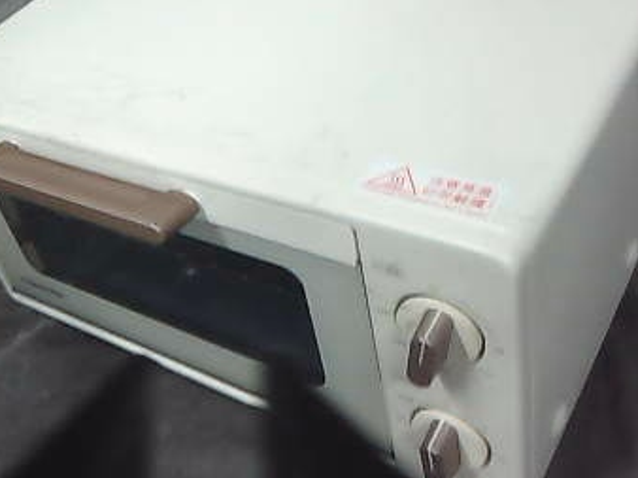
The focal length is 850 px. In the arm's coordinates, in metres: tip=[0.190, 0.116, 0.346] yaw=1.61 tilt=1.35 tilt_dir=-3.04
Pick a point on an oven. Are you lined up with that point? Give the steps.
Oven: pixel (338, 101)
Going straight down, the gripper lands: below the image
Error right in the image ≈ 0.036 m
Error up in the image ≈ 0.260 m
Image right, in the arm's axes = (cos(yaw), sin(yaw)) = (cos(1.61), sin(1.61)) = (-0.039, 0.999)
Image up, in the arm's axes = (-sin(yaw), cos(yaw)) = (-0.999, -0.039)
Move = error right × image right + error up × image up = 0.036 × (-0.039, 0.999) + 0.260 × (-0.999, -0.039) = (-0.261, 0.026) m
Goal = tip + move = (0.190, 0.116) + (-0.261, 0.026) = (-0.071, 0.142) m
Distance to move = √((-0.261)² + 0.026²) = 0.262 m
Lined up (within 0.02 m)? 0.262 ≥ 0.02, so no
